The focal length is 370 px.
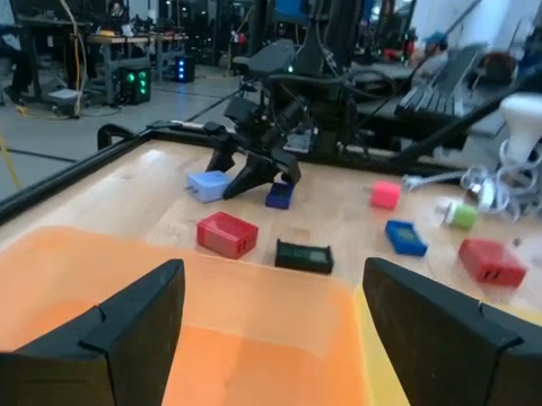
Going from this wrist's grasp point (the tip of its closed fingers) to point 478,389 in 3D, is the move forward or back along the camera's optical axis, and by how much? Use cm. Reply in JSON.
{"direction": "back", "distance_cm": 4.4}

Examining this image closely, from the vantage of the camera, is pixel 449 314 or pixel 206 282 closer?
pixel 449 314

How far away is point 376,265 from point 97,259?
0.868 ft

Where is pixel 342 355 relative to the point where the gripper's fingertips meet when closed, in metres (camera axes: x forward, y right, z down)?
(0.136, 0.046, 0.082)

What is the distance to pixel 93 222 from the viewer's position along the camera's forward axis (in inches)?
16.88

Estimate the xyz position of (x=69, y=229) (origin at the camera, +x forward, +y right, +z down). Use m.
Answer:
(0.290, -0.168, 0.022)

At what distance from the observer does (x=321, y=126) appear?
729mm

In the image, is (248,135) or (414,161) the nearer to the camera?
(248,135)

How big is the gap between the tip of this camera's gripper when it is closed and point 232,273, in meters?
0.18

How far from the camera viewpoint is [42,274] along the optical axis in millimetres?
291

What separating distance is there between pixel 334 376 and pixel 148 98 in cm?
535.8

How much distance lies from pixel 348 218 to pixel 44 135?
365.4 cm

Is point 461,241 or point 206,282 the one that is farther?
point 461,241

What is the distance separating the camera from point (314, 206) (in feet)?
1.81

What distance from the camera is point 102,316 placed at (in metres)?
0.07

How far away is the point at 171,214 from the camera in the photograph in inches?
18.63

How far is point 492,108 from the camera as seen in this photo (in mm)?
658

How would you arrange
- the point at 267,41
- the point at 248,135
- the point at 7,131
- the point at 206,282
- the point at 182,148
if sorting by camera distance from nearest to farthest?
the point at 206,282
the point at 248,135
the point at 182,148
the point at 267,41
the point at 7,131

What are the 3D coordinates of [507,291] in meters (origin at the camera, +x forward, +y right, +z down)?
(0.412, 0.253, 0.096)

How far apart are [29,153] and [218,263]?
3.28 metres

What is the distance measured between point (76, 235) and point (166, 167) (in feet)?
1.13

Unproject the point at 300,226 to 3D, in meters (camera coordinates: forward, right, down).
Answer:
(0.490, 0.038, 0.031)

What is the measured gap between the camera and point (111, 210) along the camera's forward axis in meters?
0.46

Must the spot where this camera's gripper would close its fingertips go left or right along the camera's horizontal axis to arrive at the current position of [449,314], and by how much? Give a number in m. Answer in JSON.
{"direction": "right", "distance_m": 0.034}

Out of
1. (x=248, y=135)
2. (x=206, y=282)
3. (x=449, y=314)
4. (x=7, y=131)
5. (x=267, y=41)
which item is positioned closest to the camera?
(x=449, y=314)

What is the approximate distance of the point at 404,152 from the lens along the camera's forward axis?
71.9cm

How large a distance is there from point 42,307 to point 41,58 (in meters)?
5.00
